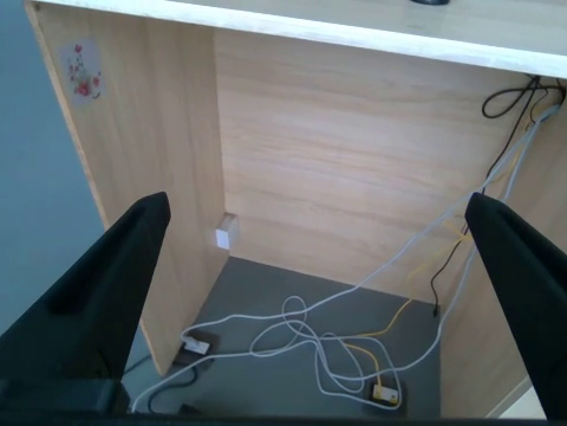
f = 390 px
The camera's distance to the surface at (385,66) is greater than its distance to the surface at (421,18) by 51 centimeters.
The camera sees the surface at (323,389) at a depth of 115 centimeters.
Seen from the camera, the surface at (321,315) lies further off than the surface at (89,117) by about 74 centimeters.
